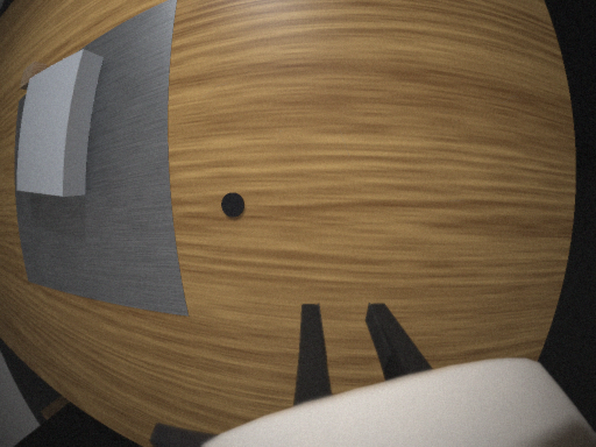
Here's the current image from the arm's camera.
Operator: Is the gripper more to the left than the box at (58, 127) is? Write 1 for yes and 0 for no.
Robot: 0
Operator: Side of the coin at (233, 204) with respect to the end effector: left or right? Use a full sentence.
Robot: With respect to the fingers, the coin at (233, 204) is located on the left.
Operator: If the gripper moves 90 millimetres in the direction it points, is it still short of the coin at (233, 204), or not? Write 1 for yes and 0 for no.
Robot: 1
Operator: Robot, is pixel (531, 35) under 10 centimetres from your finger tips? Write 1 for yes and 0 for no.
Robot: 0
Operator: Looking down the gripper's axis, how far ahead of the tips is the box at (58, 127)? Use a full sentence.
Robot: Moving straight along its axis, the tool tip reaches the level of the box at (58, 127) after 14.8 centimetres.
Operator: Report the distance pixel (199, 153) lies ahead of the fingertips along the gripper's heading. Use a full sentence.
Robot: The approach depth from the fingertips to pixel (199, 153) is about 14.2 centimetres.
